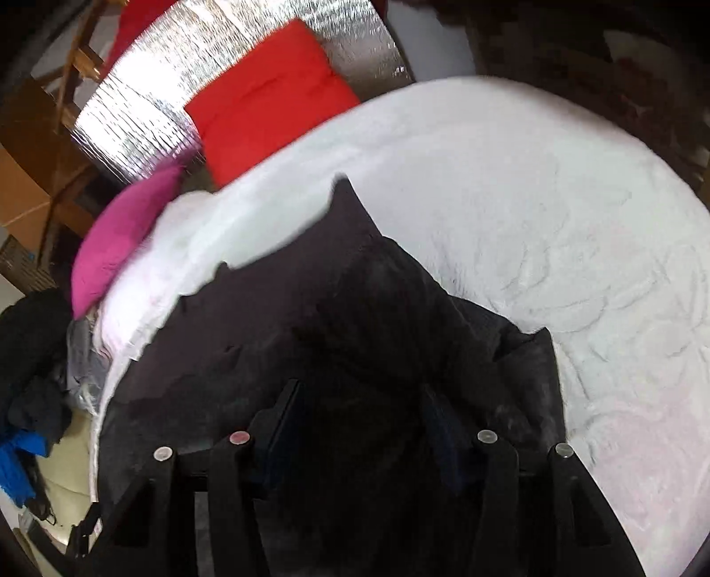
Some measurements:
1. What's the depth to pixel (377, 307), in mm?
133 millimetres
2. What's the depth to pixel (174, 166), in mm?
577 millimetres
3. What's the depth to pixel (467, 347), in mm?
114 millimetres
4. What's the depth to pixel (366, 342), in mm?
130 millimetres
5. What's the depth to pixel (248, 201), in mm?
362 millimetres
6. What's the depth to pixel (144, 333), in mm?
380 millimetres
